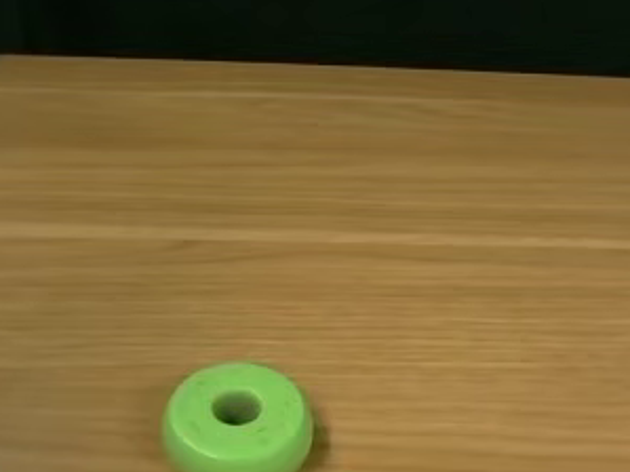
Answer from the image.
[request] Could you check which is nearer to the camera, point [603, 462] or point [81, 131]?
(1) point [81, 131]
(2) point [603, 462]
[reply] (2) point [603, 462]
[request] What's the range from the camera to point [291, 220]?
(1) 84.7cm
(2) 42.7cm
[reply] (2) 42.7cm
[request] Which one's further back, point [93, 178] or point [247, 468]?
(1) point [247, 468]
(2) point [93, 178]
[reply] (2) point [93, 178]
[request] Compute the depth of point [593, 422] in camera coordinates.
(1) 31.6cm
(2) 56.0cm
[reply] (1) 31.6cm
